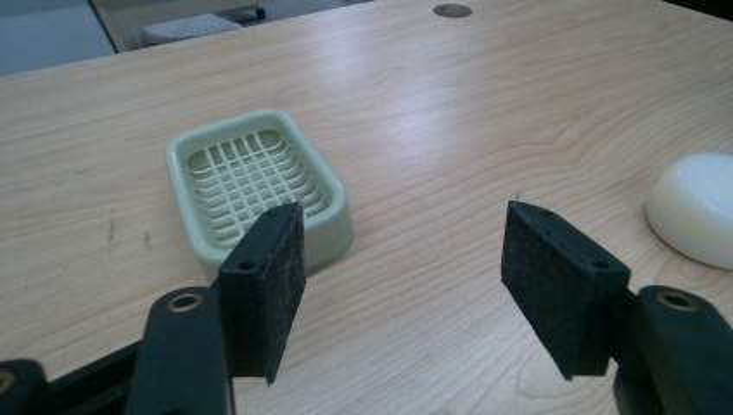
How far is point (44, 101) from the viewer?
1.146 feet

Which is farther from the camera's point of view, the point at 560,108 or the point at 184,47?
the point at 184,47

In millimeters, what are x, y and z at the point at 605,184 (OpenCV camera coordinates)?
(161, -16, 252)

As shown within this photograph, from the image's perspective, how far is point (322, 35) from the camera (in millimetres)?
433

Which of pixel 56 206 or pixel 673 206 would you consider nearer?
pixel 673 206

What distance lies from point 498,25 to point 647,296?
45.2cm

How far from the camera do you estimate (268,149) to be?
26.0cm

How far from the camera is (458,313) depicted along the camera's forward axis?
0.190 metres

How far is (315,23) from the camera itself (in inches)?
18.05

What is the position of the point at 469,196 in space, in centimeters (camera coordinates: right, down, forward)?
(6.7, -0.8, 24.7)

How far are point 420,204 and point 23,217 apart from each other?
0.261 meters

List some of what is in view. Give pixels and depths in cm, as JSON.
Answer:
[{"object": "soap", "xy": [697, 208], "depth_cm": 19.3}, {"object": "dish", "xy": [260, 185], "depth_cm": 23.7}]

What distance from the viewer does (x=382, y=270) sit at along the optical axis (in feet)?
0.685

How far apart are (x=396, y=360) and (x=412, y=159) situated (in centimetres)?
14.7

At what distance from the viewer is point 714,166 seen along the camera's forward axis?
0.207m

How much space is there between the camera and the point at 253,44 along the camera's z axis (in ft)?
1.390

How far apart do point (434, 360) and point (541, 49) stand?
1.174 feet

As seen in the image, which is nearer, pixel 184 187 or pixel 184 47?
pixel 184 187
